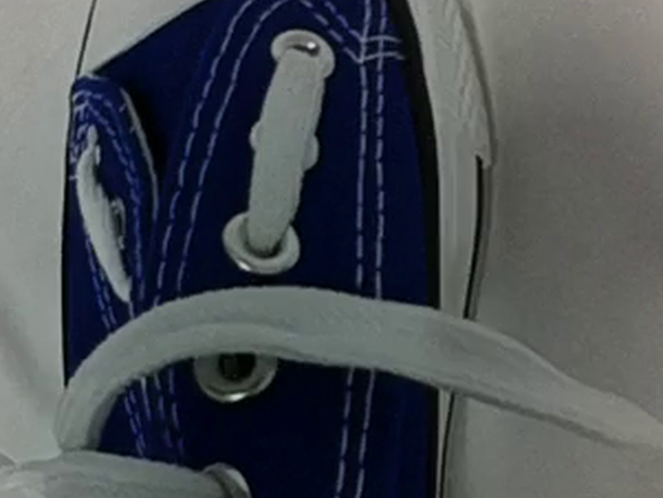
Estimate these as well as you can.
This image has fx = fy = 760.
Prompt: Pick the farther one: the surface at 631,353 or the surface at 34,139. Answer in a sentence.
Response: Looking at the surface at 631,353 and the surface at 34,139, the one further back is the surface at 34,139.

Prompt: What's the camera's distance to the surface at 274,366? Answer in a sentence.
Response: The distance between the lens and the surface at 274,366 is 9 cm.

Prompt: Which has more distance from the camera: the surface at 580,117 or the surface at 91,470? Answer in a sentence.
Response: Seen from the camera, of the surface at 91,470 and the surface at 580,117 the further one is the surface at 580,117.

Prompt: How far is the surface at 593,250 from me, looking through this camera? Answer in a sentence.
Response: Measured from the camera, the surface at 593,250 is 14 cm away.

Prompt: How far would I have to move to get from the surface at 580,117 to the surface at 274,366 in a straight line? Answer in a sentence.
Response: The Euclidean distance from the surface at 580,117 to the surface at 274,366 measures 9 cm.

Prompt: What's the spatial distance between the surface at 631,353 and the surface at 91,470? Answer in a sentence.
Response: In the real scene, the surface at 631,353 and the surface at 91,470 are separated by 9 cm, point to point.

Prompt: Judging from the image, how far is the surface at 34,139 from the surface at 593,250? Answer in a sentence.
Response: The straight-line distance between the surface at 34,139 and the surface at 593,250 is 15 cm.

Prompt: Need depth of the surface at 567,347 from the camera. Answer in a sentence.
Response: Judging by eye, the surface at 567,347 is 13 cm from the camera.

